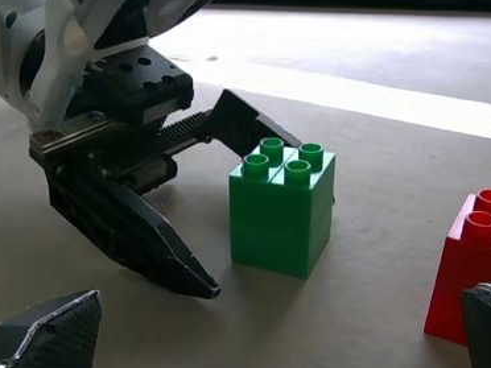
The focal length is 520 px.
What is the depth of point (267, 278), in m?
0.21
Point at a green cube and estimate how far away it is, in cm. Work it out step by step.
Pixel: (281, 187)
Endpoints: (272, 269), (286, 148)
Span in pixels = √((286 - 272)² + (269 - 148)²) = 122 px
Actual span ≈ 4.9 cm
Distance = focal length × actual span / span in pixels = 520 × 4.9 / 122 = 20.9 cm
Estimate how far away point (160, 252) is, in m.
0.19
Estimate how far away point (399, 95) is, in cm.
35.7
